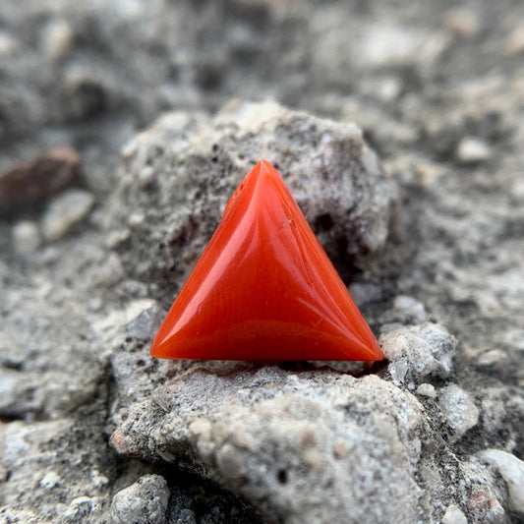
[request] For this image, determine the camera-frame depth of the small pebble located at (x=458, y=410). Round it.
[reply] 0.04 m
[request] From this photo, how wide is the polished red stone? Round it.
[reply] 0.01 m
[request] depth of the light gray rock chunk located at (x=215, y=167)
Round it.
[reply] 0.05 m
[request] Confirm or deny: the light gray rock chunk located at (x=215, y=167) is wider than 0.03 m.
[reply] no
